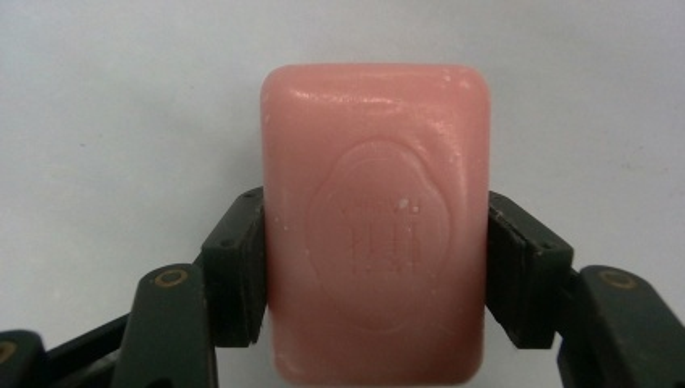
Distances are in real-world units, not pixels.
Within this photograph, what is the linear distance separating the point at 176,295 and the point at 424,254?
50mm

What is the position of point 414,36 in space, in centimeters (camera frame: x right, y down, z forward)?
(2.1, -4.6, 10.3)

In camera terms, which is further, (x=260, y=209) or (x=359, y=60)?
(x=359, y=60)

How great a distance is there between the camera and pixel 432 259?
0.077 metres

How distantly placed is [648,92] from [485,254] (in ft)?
0.261

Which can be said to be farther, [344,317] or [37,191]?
[37,191]

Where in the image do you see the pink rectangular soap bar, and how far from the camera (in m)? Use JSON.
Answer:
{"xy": [375, 219], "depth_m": 0.076}

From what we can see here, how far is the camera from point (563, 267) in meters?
0.068

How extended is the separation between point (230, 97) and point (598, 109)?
0.112 meters

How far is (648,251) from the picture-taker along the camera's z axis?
11.2 centimetres

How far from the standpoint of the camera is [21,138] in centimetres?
10.3

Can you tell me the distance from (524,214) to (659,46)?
0.254 feet

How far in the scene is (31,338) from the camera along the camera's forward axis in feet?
0.178

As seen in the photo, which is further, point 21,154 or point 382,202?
point 21,154

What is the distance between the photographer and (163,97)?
103 millimetres

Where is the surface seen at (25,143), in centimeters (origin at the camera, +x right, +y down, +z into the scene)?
(-9.4, -1.5, 10.3)

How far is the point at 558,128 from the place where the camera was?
0.353 ft

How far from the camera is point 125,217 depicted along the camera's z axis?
106 millimetres
